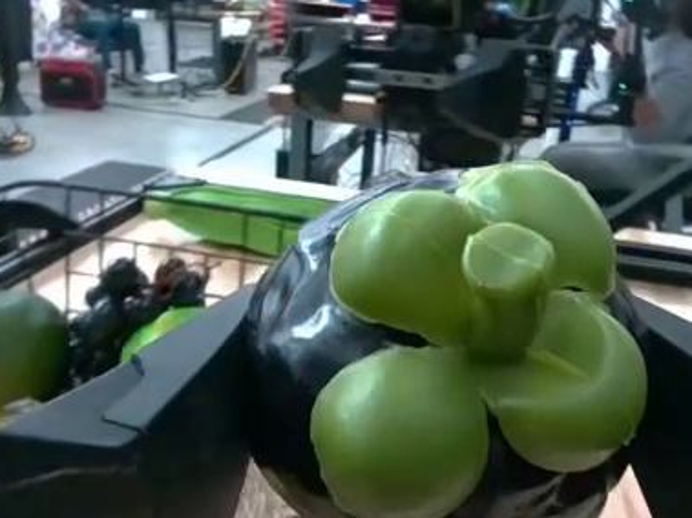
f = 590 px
> you're the gripper. is the dark round fruit at pixel 439,334 less than 2 cm from your fingertips? Yes or no?
No.
